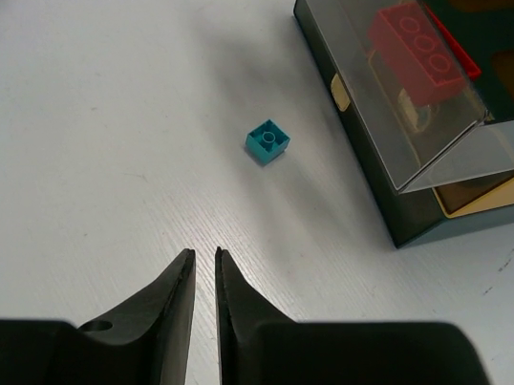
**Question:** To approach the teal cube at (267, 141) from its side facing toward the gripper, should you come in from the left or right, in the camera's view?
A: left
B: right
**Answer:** A

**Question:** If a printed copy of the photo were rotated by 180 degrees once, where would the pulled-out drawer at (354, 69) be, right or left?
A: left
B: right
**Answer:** A

